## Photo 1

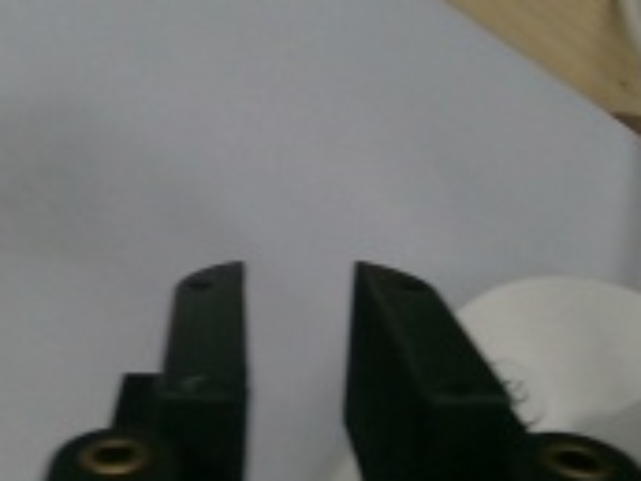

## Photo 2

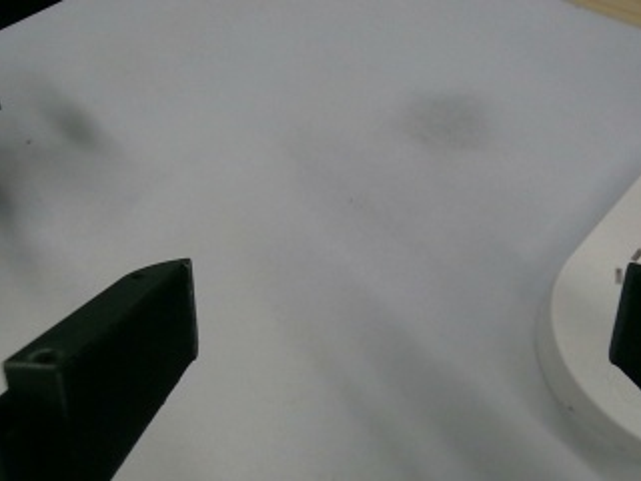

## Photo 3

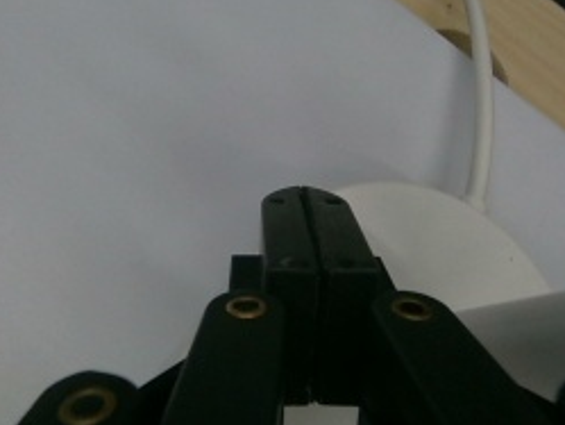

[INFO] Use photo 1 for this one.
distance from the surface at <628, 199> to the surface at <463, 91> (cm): 6.4
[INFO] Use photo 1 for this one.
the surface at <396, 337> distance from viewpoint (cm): 8.6
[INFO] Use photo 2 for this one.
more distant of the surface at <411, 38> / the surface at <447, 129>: surface at <411, 38>
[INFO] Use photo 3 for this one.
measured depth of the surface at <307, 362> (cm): 8.2
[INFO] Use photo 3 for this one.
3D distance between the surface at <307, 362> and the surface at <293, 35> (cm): 14.6
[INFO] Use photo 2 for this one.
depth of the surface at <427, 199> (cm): 25.4
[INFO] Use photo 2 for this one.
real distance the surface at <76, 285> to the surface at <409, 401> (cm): 20.6
